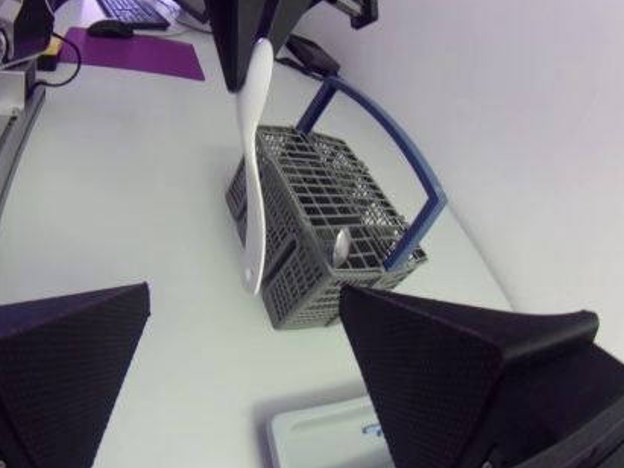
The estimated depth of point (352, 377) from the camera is 36.9 cm.
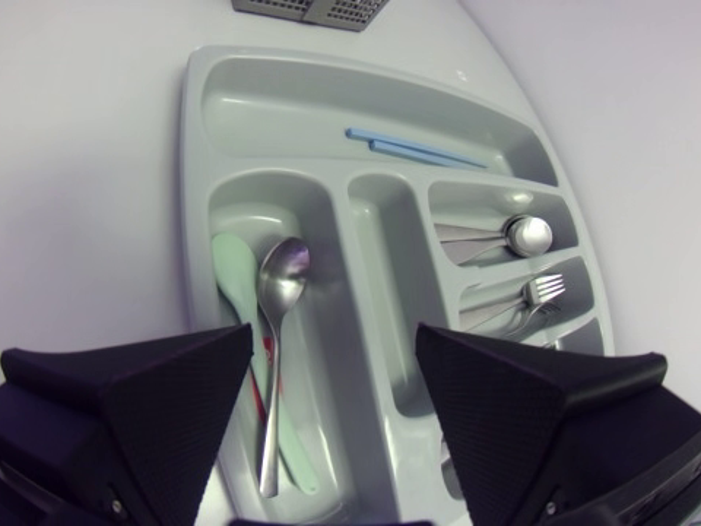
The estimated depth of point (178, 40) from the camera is 17.5 cm.
